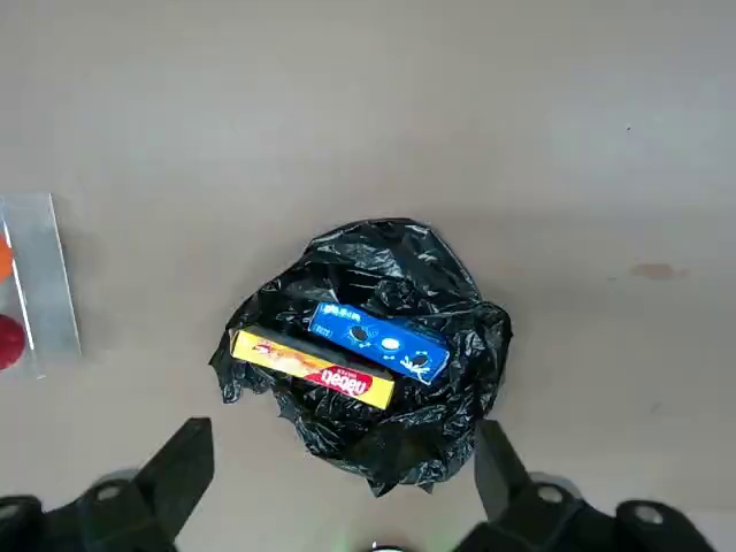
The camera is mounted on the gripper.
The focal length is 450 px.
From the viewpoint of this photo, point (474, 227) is 0.587 m away.
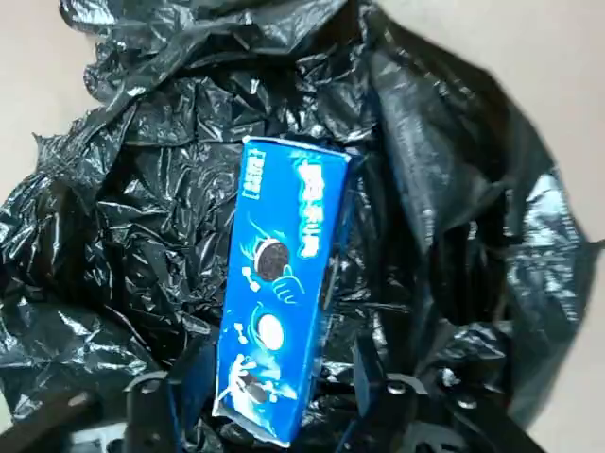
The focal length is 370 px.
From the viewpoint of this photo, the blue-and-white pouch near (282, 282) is 0.194 m away.
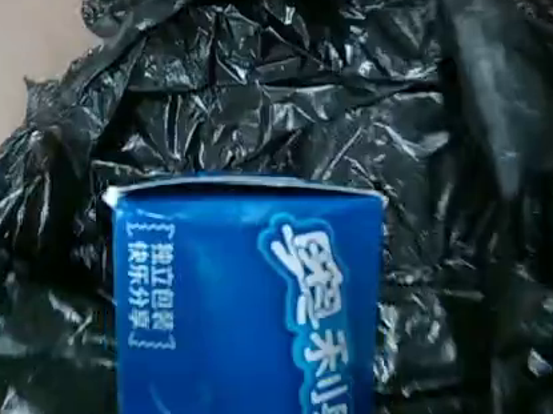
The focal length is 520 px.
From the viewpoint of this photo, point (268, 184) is 0.086 m away.
